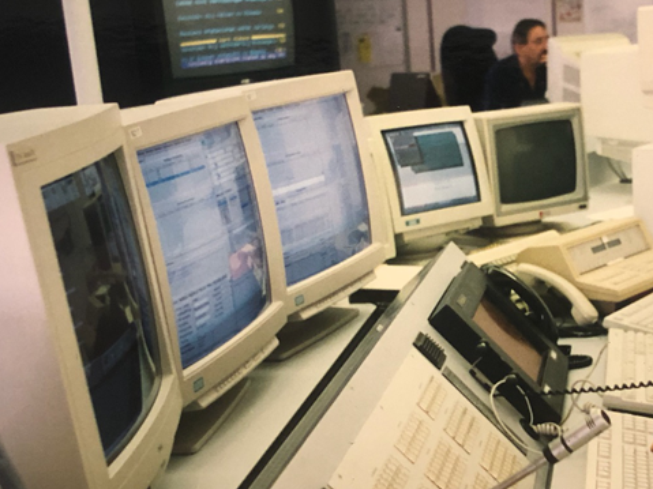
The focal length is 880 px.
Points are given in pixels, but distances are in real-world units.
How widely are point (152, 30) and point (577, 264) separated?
1953 millimetres

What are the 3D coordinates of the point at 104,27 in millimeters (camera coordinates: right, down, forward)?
(-722, -714, 3044)

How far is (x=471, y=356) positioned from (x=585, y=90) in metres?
2.09

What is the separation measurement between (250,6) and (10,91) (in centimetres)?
144

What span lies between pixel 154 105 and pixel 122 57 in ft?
5.82

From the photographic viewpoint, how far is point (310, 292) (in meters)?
1.62

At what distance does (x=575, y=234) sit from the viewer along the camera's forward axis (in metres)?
2.11

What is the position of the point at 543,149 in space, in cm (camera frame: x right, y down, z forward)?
(67, -30, 266)

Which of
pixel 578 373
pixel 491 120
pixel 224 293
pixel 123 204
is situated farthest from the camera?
pixel 491 120

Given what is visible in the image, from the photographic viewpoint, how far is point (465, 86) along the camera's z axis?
5.15 metres

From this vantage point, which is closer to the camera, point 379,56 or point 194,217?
point 194,217

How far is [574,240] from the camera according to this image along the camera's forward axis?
208 centimetres

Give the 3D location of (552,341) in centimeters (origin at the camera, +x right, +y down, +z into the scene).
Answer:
(46, 20, 173)

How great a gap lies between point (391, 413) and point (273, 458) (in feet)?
0.77

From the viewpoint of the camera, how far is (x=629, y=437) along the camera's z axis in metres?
1.37

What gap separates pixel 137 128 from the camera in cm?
118

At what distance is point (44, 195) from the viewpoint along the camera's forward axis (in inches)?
34.4

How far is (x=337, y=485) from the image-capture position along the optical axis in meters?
0.90

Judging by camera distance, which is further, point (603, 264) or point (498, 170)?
point (498, 170)

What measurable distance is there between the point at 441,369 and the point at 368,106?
440cm

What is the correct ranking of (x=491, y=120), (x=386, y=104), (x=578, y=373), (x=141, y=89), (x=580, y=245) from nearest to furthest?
(x=578, y=373)
(x=580, y=245)
(x=491, y=120)
(x=141, y=89)
(x=386, y=104)

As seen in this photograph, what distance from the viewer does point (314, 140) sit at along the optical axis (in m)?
1.70
